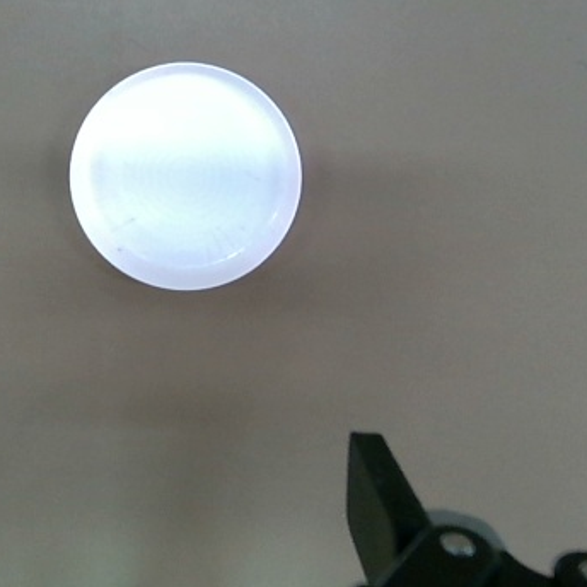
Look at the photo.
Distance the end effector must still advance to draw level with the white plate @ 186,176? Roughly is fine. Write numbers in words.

thirty-nine centimetres

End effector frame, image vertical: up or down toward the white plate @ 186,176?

up

